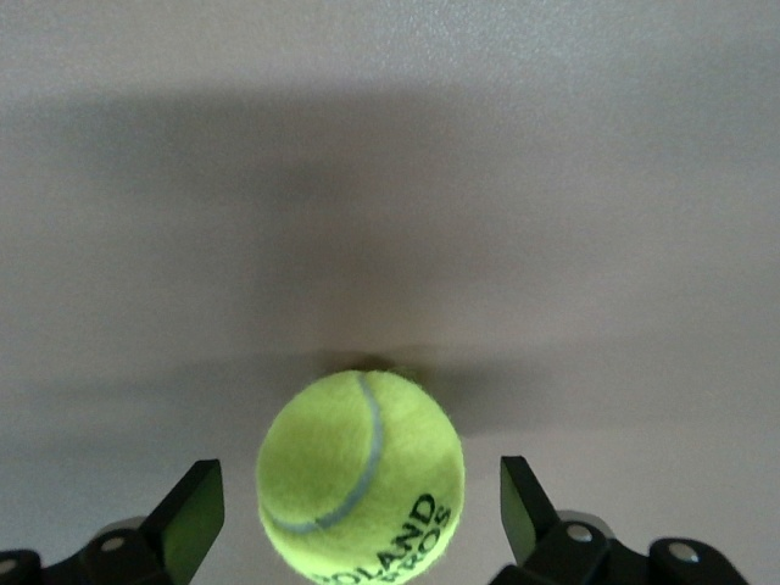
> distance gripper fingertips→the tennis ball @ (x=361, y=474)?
4.0cm.
